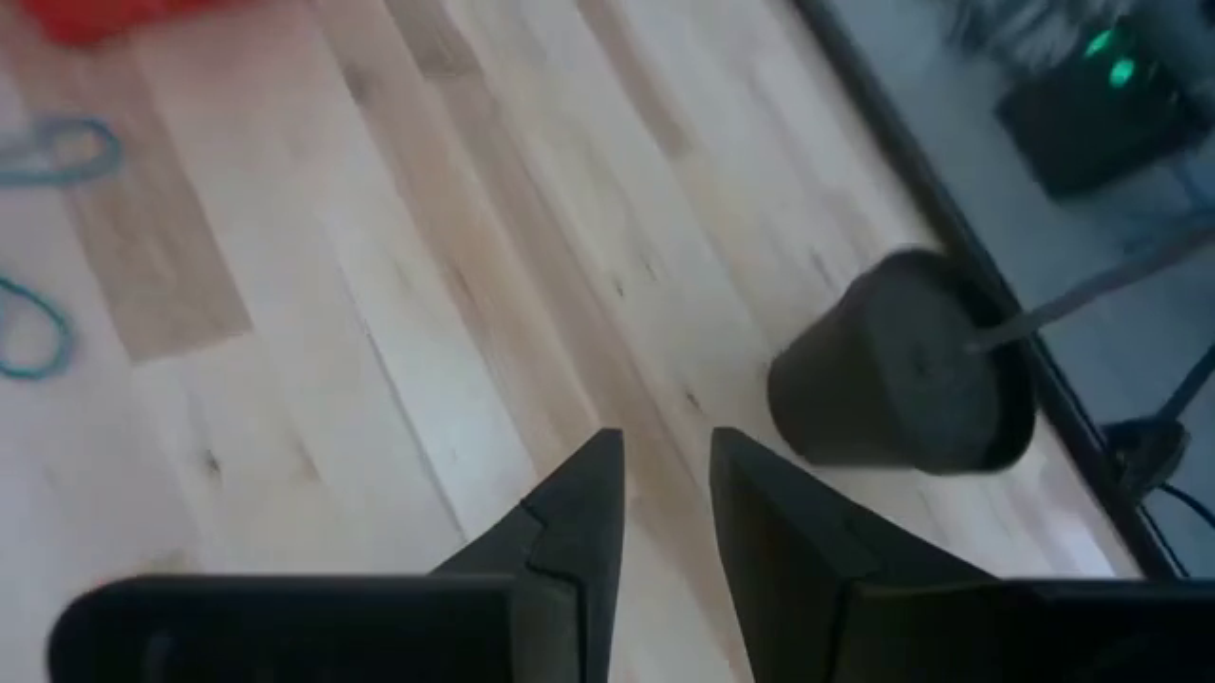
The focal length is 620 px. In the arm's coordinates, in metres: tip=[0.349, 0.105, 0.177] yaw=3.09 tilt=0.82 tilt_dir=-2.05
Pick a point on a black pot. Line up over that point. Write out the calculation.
Black pot: at (887, 399)
Spot straight below the gripper: (457, 529)
Offset right in the picture ≈ 0.180 m
Offset up in the picture ≈ 0.059 m
Picture right, in the arm's axes = (cos(yaw), sin(yaw)) = (cos(3.09), sin(3.09)) = (-0.999, 0.052)
Picture up, in the arm's axes = (-sin(yaw), cos(yaw)) = (-0.052, -0.999)
Move = offset right × picture right + offset up × picture up = 0.180 × (-0.999, 0.052) + 0.059 × (-0.052, -0.999) = (-0.183, -0.050) m
Target = tip + move = (0.349, 0.105) + (-0.183, -0.050) = (0.166, 0.055) m
Distance to move = √((-0.183)² + (-0.050)²) = 0.190 m
Lined up to begin with (within 0.02 m)? 0.190 ≥ 0.02, so no
